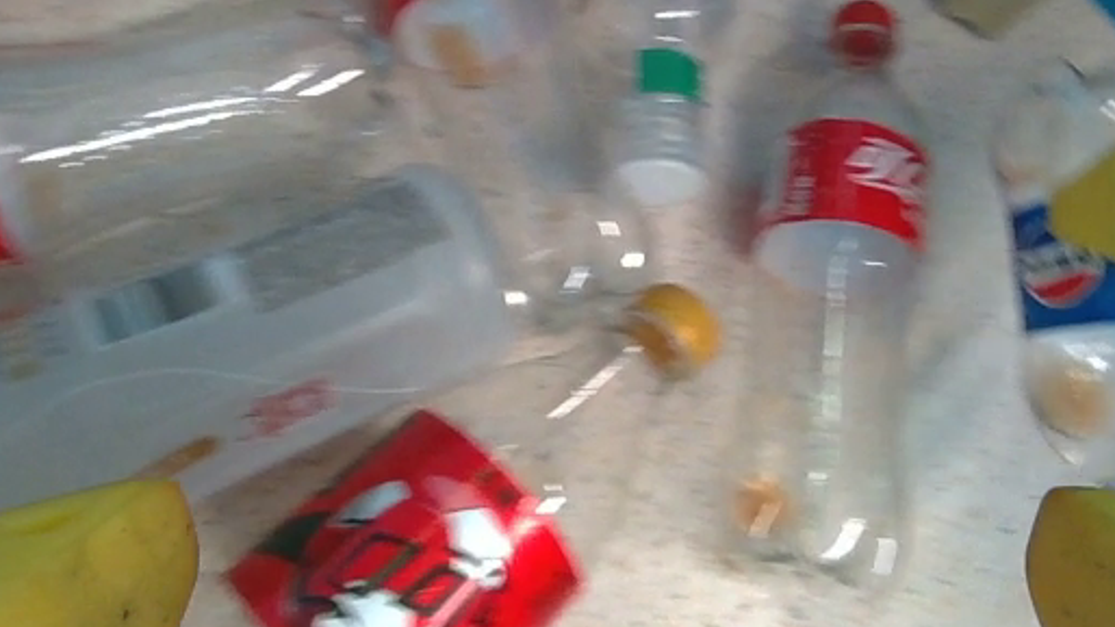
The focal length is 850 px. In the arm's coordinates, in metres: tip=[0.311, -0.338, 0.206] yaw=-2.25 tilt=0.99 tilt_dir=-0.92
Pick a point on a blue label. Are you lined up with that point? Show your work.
Blue label: at (1070, 287)
Spot straight below the gripper: (428, 590)
Error right in the picture ≈ 0.178 m
Error up in the picture ≈ 0.087 m
Picture right, in the arm's axes = (cos(yaw), sin(yaw)) = (cos(-2.25), sin(-2.25)) = (-0.628, -0.778)
Picture up, in the arm's axes = (-sin(yaw), cos(yaw)) = (0.778, -0.628)
Move = error right × picture right + error up × picture up = 0.178 × (-0.628, -0.778) + 0.087 × (0.778, -0.628) = (-0.044, -0.193) m
Target = tip + move = (0.311, -0.338) + (-0.044, -0.193) = (0.267, -0.531) m
Distance to move = √((-0.044)² + (-0.193)²) = 0.198 m
Lined up (within 0.02 m)? 0.198 ≥ 0.02, so no
